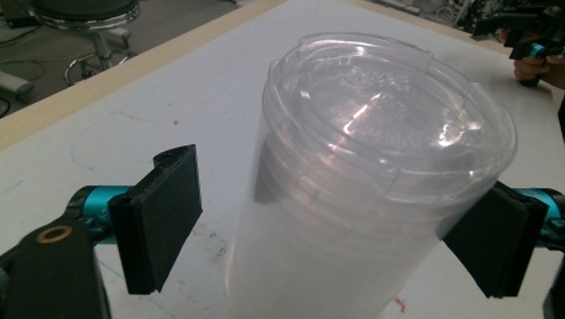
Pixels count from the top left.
What's the range from the camera to pixel x=191, y=104? Answer in a sentence.
I'd estimate 13.4 in.
How much distance separates the camera from pixel x=205, y=218? Tell me briefly.
Approximately 9.5 in.
Which is the more faraway one, pixel x=19, y=90 or pixel x=289, y=19? Tell me briefly.
Pixel x=19, y=90.
Which is at a greater distance from the camera, pixel x=54, y=78 or pixel x=122, y=215? Answer in a sentence.
My answer is pixel x=54, y=78.
